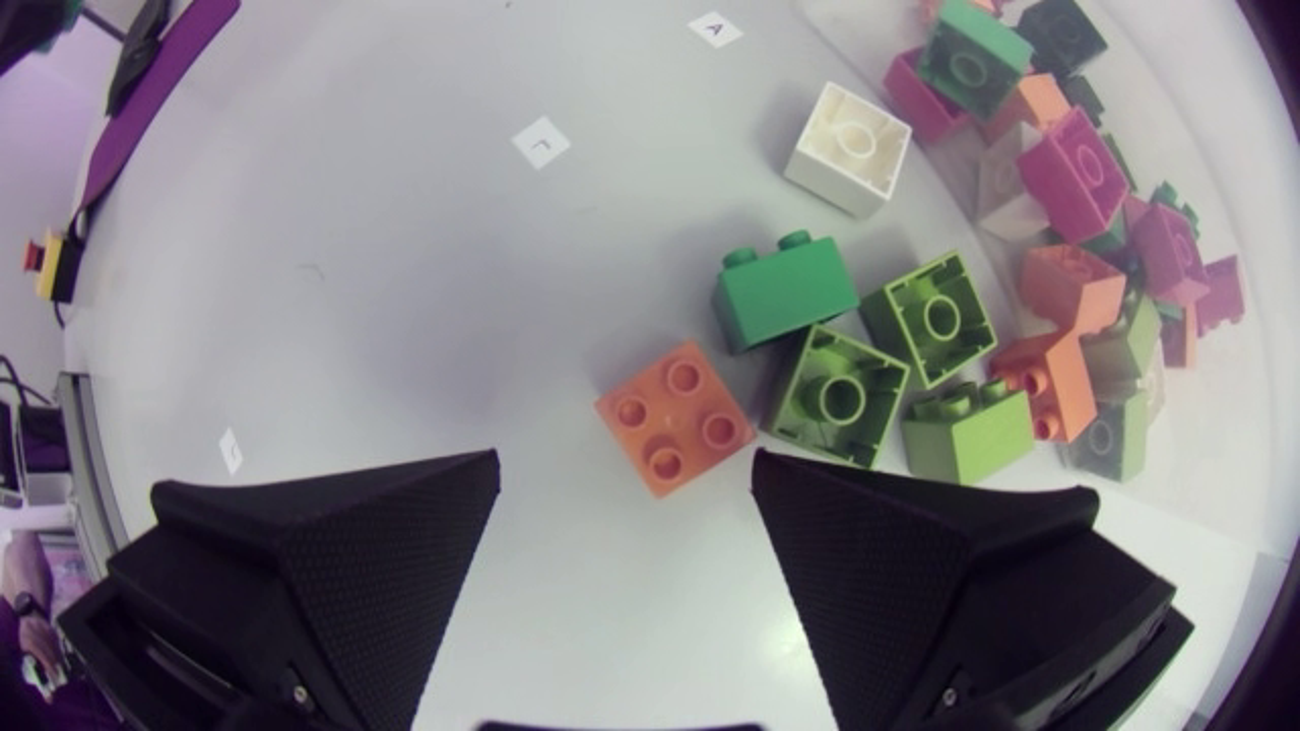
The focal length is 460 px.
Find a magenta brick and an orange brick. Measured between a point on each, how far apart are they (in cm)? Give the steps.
Magenta brick: pixel (937, 118), depth ≈ 11.7 cm
Orange brick: pixel (675, 417), depth ≈ 11.7 cm
Offset in the image plane ≈ 13.1 cm
Depth offset = 11.7 - 11.7 = 0.0 cm
Distance = sqrt(offset in the image plane^2 + depth offset^2) = sqrt(13.1^2 + 0.0^2) = 13.1 cm
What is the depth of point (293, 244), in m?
0.16
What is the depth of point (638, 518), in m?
0.13
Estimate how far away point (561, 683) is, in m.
0.13
